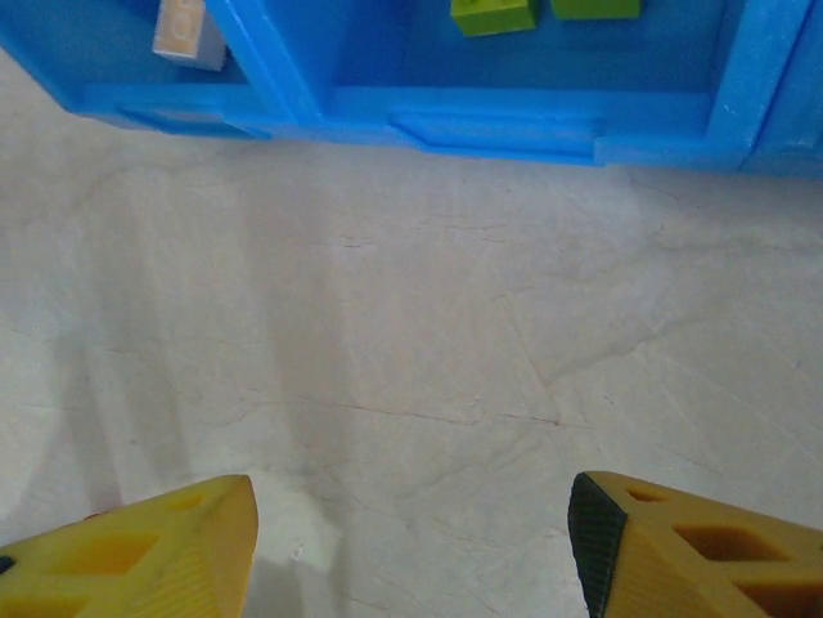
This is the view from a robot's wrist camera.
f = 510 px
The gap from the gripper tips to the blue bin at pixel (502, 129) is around 13 cm.
